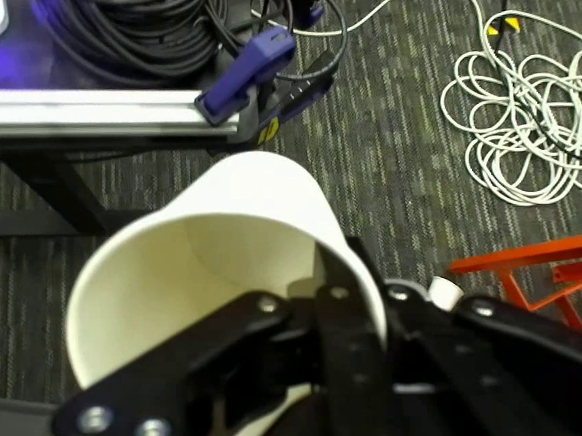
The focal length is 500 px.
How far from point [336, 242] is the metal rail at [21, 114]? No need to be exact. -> Best guess: 0.31 meters.
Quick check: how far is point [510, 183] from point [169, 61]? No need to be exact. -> 1.34 meters
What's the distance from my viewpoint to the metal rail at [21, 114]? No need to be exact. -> Maybe 0.35 meters.
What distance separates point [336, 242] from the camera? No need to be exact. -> It's 0.13 meters away.
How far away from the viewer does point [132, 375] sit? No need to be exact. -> It's about 0.09 meters away.
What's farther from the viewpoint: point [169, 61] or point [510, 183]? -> Point [510, 183], I'd say.
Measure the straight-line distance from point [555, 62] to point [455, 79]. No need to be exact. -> I'd say 0.34 meters.
